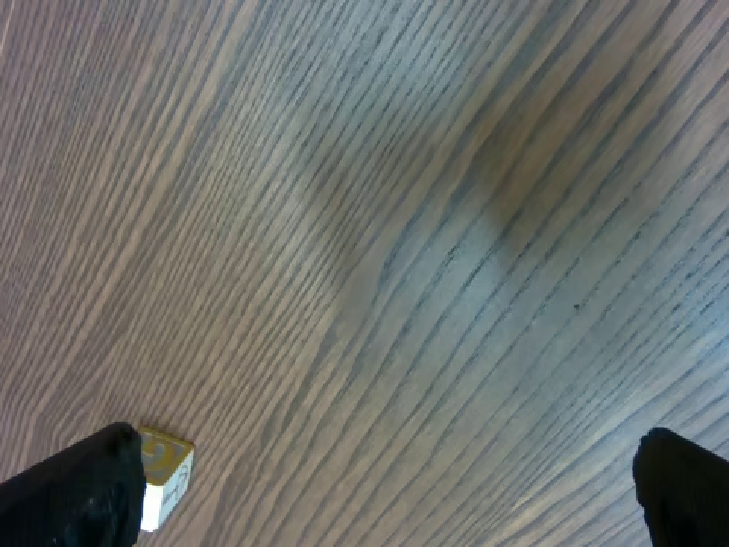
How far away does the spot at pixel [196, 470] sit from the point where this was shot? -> 10.4 inches
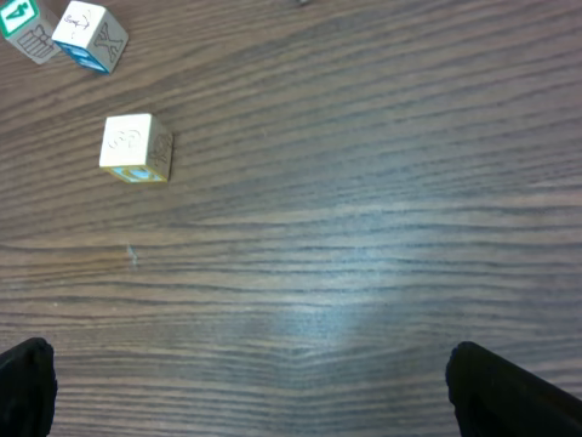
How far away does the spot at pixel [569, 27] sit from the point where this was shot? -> 8.6 inches
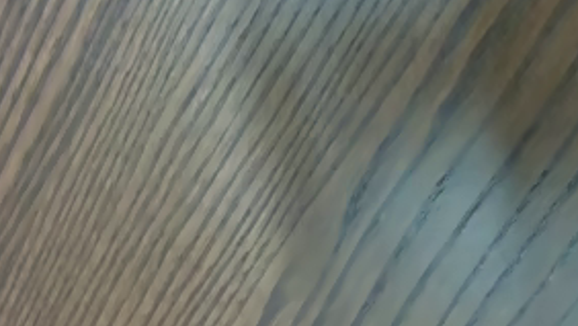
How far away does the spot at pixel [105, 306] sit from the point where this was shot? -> 9.2 inches
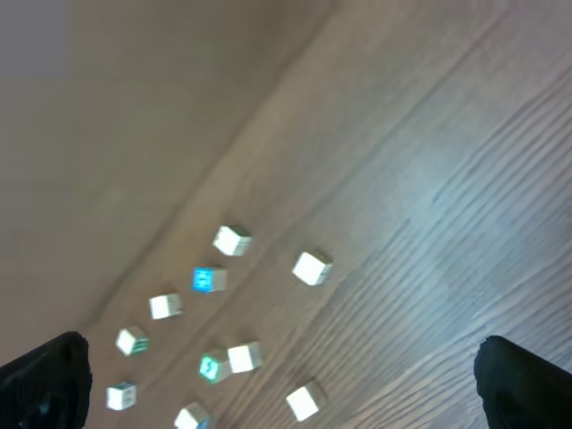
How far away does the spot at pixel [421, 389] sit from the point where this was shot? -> 16.3 inches
